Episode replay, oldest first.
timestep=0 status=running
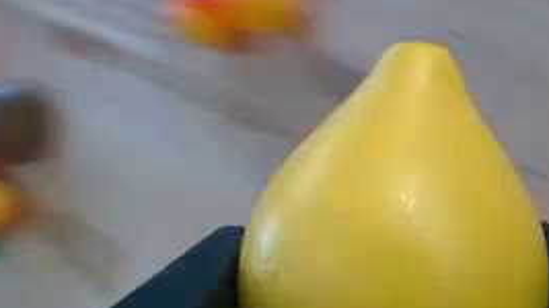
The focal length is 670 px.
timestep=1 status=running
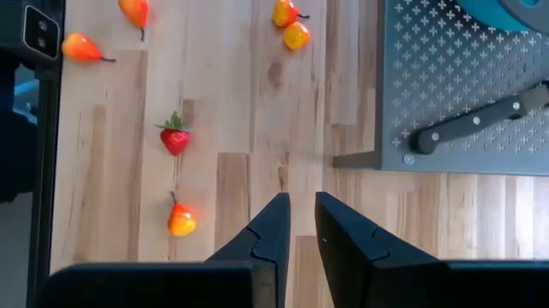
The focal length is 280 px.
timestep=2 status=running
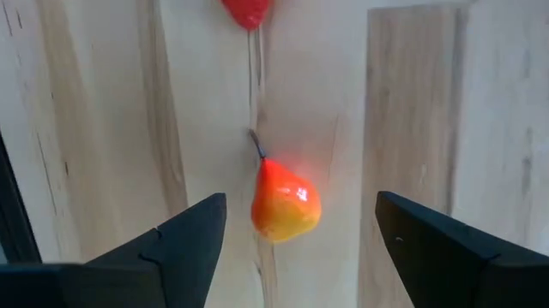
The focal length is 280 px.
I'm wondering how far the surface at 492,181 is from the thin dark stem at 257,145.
10.8 centimetres.
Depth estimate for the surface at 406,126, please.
12.2 centimetres.
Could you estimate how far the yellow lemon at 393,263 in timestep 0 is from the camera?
7.9 centimetres.
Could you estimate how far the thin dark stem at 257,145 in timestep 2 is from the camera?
12.9 centimetres.
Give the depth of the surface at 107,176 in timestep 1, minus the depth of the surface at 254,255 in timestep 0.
23.1 centimetres.
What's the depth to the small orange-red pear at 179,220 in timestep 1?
30.4 centimetres.
